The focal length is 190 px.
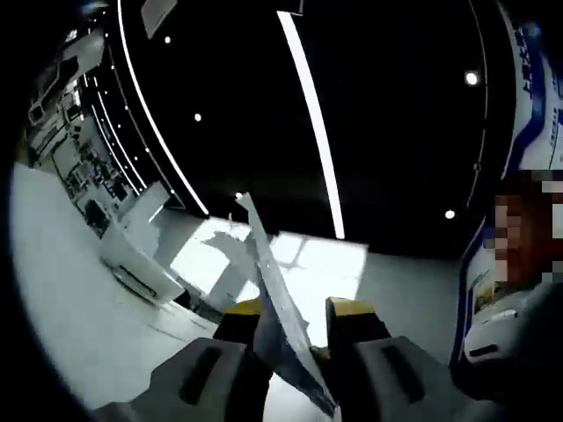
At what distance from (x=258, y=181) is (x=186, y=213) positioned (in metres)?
3.49

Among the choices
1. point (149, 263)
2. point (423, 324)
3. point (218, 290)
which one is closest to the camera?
point (149, 263)

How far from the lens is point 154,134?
11.193ft

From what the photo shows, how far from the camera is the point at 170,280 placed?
0.62 m

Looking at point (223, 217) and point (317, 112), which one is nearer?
point (317, 112)

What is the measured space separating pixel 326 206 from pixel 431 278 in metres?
2.18

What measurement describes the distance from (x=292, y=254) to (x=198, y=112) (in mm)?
3068

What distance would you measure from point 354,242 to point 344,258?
14.54 inches

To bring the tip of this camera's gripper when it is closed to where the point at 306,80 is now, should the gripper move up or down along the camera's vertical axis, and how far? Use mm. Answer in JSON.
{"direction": "up", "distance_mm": 1253}

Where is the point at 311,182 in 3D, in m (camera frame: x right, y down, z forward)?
(0.240, -0.466, 2.962)

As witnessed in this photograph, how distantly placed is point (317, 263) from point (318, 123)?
2199 mm

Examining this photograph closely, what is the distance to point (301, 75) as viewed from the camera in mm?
1378

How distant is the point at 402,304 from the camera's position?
2.07 meters

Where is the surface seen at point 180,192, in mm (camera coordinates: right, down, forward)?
(-3627, -577, 4971)

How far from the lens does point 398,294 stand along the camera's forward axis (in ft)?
7.25

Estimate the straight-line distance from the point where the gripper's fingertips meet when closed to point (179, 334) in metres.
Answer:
0.61

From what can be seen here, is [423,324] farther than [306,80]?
Yes

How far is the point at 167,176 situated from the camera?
4.56m

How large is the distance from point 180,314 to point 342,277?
2.43 metres

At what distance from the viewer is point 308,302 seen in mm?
2521

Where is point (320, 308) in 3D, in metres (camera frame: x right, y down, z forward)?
(0.343, 1.398, 2.417)

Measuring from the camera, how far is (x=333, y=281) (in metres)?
2.69

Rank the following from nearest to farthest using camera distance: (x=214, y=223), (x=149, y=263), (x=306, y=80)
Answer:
1. (x=149, y=263)
2. (x=306, y=80)
3. (x=214, y=223)

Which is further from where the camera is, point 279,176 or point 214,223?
point 214,223

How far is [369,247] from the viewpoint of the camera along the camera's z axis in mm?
2983

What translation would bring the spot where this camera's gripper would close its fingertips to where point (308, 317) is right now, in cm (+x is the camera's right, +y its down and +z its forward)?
(16.5, 146.8, 221.7)

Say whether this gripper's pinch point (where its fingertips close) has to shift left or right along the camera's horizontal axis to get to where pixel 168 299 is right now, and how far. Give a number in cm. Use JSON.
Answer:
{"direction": "left", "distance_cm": 58.2}
